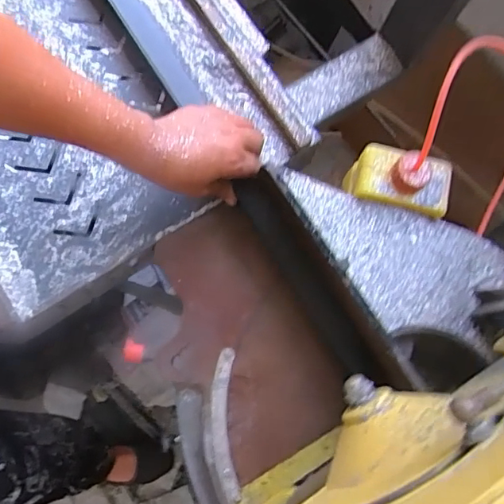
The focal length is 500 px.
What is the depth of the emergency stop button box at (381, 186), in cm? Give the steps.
Endpoints: (346, 172), (448, 200)
Real size ≈ 11.8 cm
Size in the image = sqrt((448 - 346)^2 + (200 - 172)^2) = 106 px
Depth = focal length * real size / size in the image = 500 * 11.8 / 106 = 55.7 cm
